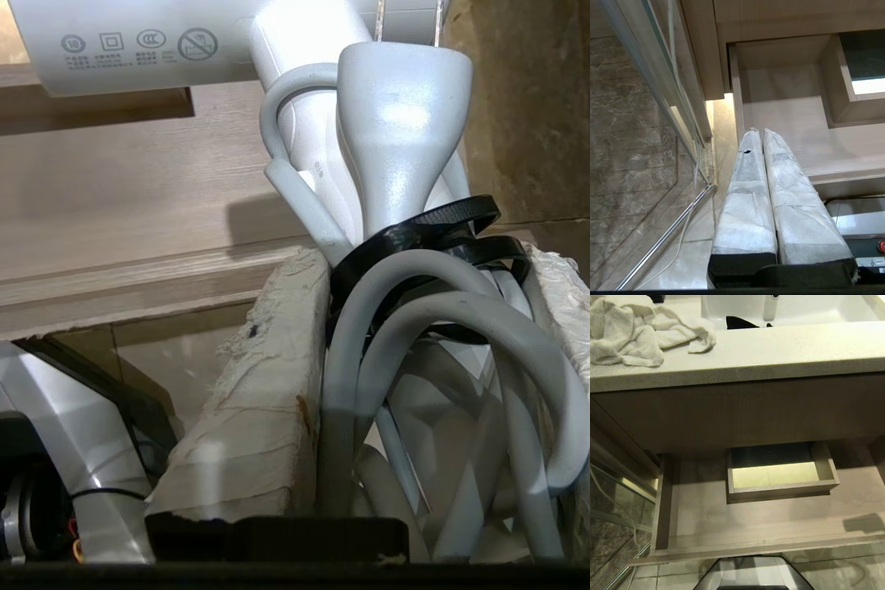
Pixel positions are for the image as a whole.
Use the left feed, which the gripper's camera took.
Operator: Estimate the camera's range to point (586,131). (Unit: mm)
Robot: 445
Operator: Which is at less depth: point (143,336) or point (58,358)?
Robot: point (58,358)
Operator: Estimate the camera's range to point (491,63). (Unit: mm)
Robot: 581
Operator: distance from point (491,63) to point (586,131)? (Unit: mm)
Robot: 184
Operator: As seen in the photo, which lies farther from the camera: point (80,224) or point (544,40)?
Robot: point (80,224)
Operator: Work out how far point (26,212) is from the camera's viewpoint. (Unit: mm)
Robot: 574
Operator: Give me the direct distance from point (544,40) to point (80,224). (Unit: mm)
Robot: 503
